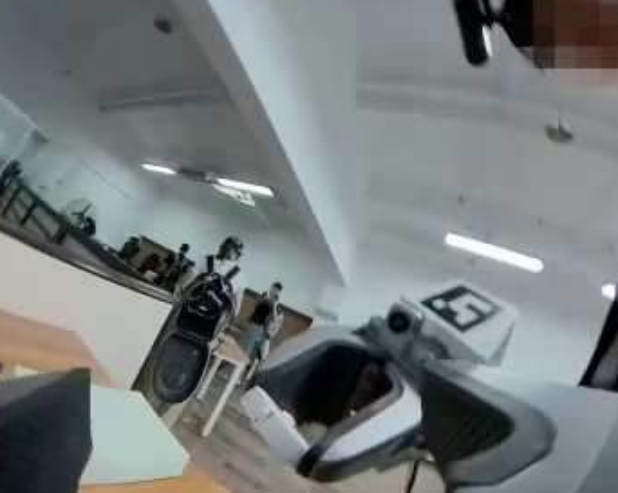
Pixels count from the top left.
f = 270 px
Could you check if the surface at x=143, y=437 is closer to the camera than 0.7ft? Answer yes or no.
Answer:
No.
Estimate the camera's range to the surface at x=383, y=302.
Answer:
The camera is 15.3ft from the surface at x=383, y=302.
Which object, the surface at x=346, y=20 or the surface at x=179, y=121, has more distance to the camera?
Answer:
The surface at x=179, y=121 is deeper.
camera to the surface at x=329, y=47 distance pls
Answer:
About 6.1ft.
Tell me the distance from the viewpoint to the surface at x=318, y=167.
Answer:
Close to 7.5ft.
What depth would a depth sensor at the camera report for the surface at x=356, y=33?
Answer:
That's 7.1ft.
